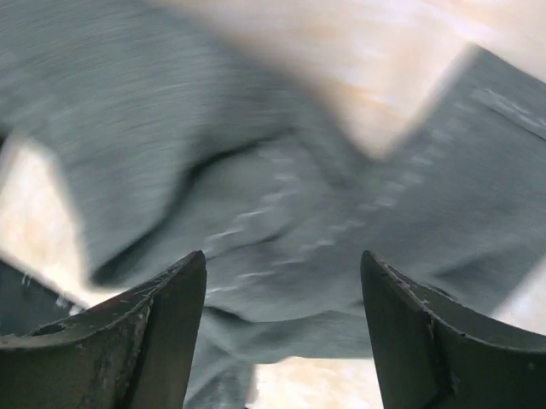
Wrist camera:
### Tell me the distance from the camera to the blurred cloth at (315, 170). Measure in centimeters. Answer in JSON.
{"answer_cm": 26.0}

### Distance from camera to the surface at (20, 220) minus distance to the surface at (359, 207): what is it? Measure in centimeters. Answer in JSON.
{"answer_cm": 10.3}

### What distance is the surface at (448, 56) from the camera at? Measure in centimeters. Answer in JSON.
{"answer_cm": 22.5}

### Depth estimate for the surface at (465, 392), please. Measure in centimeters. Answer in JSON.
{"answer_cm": 6.0}

